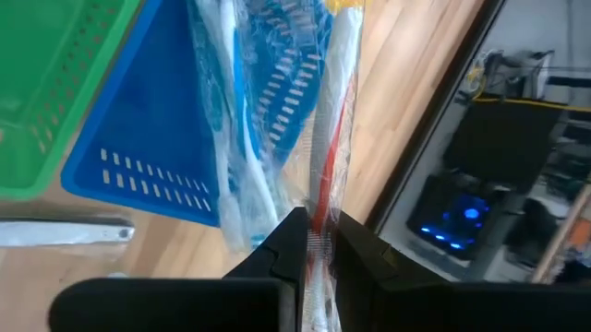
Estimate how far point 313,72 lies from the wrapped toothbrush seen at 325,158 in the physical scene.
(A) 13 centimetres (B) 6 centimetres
(A)
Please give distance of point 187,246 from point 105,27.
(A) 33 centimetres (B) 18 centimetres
(B)
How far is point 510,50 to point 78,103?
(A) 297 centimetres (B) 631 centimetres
(A)
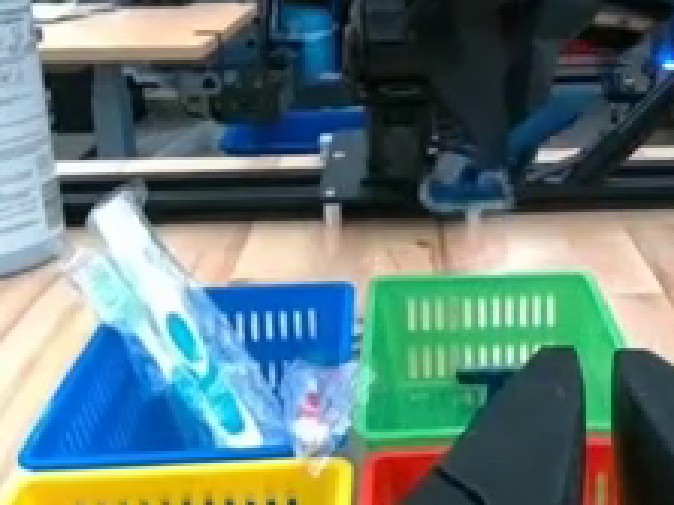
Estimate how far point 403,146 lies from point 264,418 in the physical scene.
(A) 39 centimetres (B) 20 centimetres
(A)
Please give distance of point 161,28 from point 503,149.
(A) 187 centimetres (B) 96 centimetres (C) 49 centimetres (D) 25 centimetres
(A)
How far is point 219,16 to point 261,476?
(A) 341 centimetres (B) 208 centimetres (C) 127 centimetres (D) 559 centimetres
(B)
